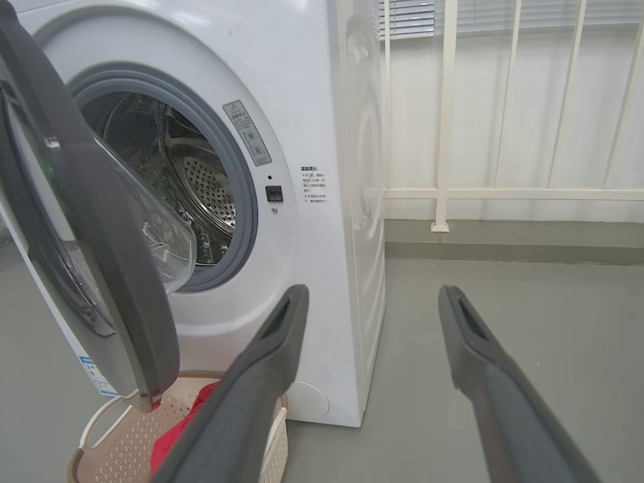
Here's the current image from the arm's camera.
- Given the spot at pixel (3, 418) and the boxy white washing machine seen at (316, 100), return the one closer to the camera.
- the boxy white washing machine seen at (316, 100)
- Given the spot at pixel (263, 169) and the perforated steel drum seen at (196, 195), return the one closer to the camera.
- the spot at pixel (263, 169)
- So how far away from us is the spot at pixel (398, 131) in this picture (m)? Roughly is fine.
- approximately 1.30 metres
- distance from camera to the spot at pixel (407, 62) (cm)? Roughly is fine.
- approximately 120 centimetres
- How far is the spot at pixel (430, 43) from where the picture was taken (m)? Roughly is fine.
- approximately 1.16 metres
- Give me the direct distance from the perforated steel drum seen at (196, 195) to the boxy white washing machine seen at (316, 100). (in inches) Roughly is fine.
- approximately 24 inches
